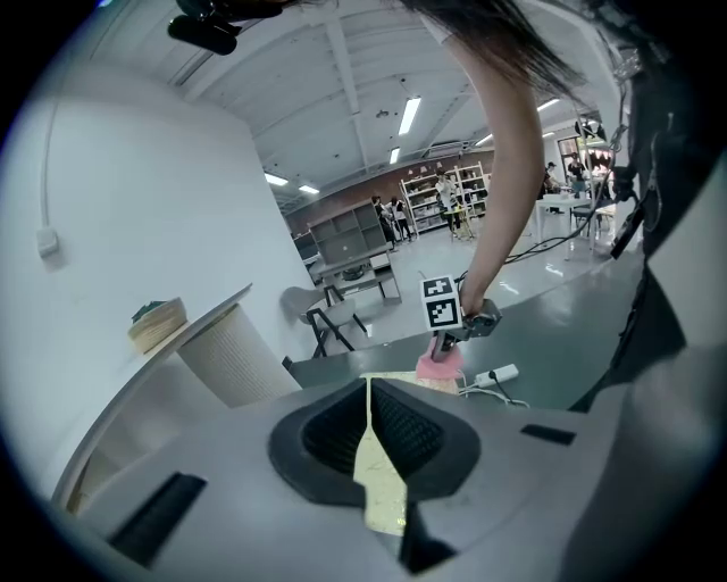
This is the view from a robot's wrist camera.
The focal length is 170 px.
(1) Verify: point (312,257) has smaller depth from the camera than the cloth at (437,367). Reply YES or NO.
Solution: NO.
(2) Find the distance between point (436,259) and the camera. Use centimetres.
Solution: Point (436,259) sits about 304.2cm away.
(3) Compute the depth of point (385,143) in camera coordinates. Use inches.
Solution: It's 134.2in away.
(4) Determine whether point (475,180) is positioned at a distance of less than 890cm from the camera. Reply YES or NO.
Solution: YES.
